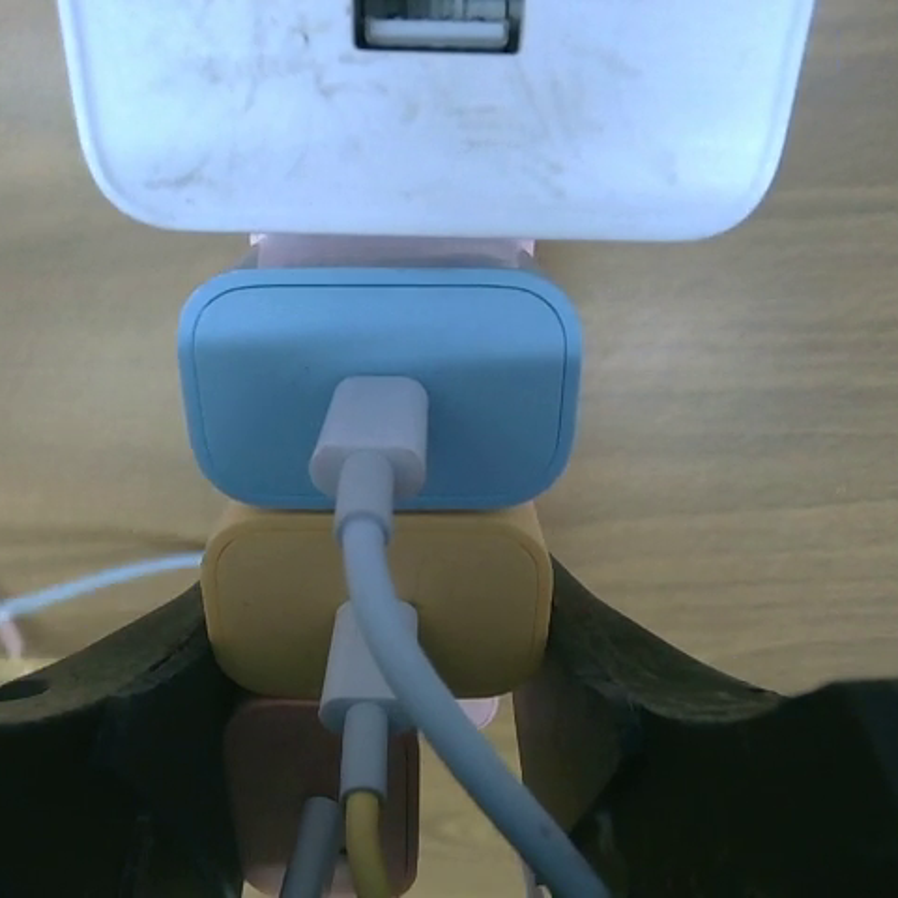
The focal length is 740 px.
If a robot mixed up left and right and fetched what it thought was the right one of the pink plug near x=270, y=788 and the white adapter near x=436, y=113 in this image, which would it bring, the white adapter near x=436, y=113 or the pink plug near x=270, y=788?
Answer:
the pink plug
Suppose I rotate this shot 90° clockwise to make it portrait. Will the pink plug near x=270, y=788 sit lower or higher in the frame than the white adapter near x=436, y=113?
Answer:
higher
